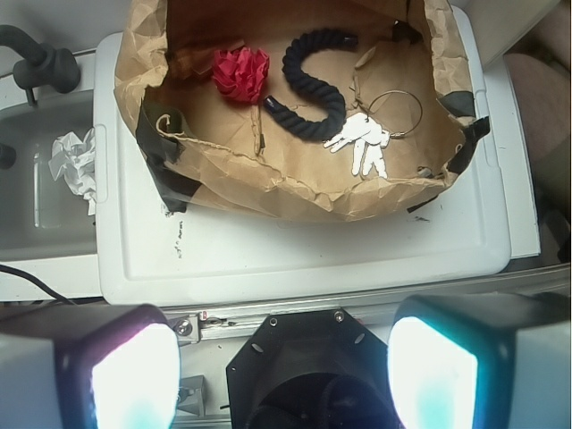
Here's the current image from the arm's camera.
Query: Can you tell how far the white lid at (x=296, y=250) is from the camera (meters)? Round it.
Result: approximately 0.29 m
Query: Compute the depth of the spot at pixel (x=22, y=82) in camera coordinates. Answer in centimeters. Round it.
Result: approximately 29 cm
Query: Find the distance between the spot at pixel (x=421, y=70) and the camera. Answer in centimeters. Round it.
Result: approximately 28 cm
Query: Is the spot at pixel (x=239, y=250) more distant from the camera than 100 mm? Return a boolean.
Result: true
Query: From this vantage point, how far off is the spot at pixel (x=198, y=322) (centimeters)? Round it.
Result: approximately 29 cm
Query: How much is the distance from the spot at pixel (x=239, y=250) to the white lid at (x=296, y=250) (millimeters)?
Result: approximately 56 mm
